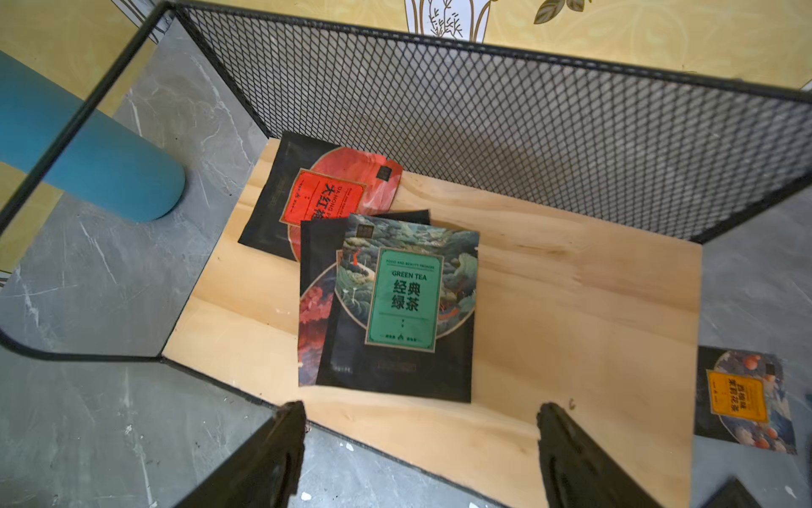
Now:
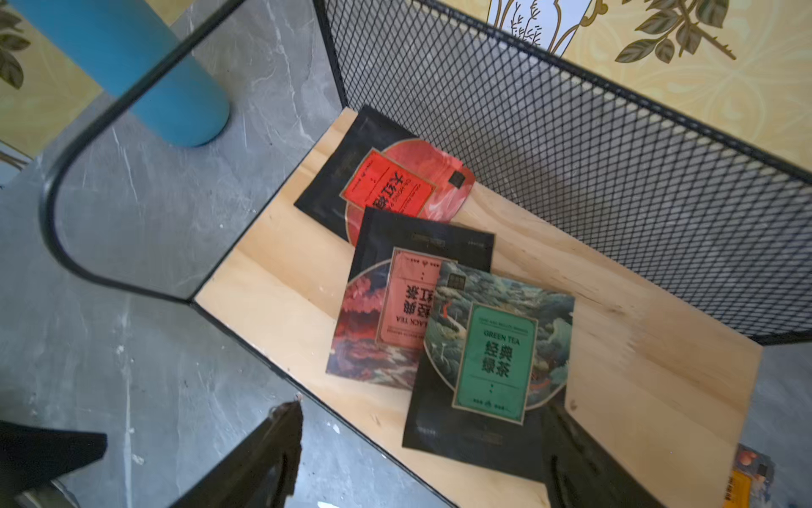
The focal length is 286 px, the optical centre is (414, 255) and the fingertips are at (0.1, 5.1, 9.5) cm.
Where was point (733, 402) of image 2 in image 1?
[686, 306]
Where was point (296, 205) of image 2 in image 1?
[240, 240]
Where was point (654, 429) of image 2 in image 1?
[615, 352]
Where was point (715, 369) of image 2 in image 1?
[662, 279]
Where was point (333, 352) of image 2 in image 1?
[301, 365]
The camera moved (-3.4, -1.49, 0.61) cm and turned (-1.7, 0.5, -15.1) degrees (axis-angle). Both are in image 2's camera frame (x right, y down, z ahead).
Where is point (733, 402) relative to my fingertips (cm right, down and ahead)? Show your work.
Same point in image 1: (686, 306)
Lens distortion: small
With the camera's turn undone = (686, 306) rotated by (1.7, -0.5, 15.1) degrees = (658, 365)
Parallax in x = 658 - 733 = -75 px
Pixels from centre = 658 - 414 = 244 px
Depth = (focal length · move right - pixels from centre · move ahead) / parallax = (286 · (-3.4) - 244 · 0.61) / (-75) = (-972.4 - 148.84) / (-75) = -1121.24 / (-75) = 14.9 cm
Right of the camera ≈ 16.7 cm
Down from the camera ≈ 7.2 cm
Offset = (right, down, depth) - fingertips = (16.7, 7.2, 14.9) - (0.1, 5.1, 9.5) = (16.6, 2.1, 5.4) cm
Is that point where the fingertips would close? no
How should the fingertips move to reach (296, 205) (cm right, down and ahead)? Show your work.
Same point in image 1: (240, 240)
Lens distortion: small
With the camera's turn undone = (240, 240) rotated by (1.7, -0.5, 15.1) degrees = (247, 186)
Parallax in x = 247 - 296 = -49 px
Pixels from centre = 247 - 414 = -167 px
Depth = (focal length · move right - pixels from centre · move ahead) / parallax = (286 · (-3.4) - (-167) · 0.61) / (-49) = (-972.4 - (-101.87)) / (-49) = -870.53 / (-49) = 17.8 cm
Right of the camera = (x - centre x) · depth / focal length = (296 - 414) · 17.8 / 286 = -7.3 cm
Down from the camera = (y - centre y) · depth / focal length = (205 - 255) · 17.8 / 286 = -3.1 cm
Offset = (right, down, depth) - fingertips = (-7.3, -3.1, 17.8) - (0.1, 5.1, 9.5) = (-7.4, -8.2, 8.3) cm
Is that point where the fingertips would close? no
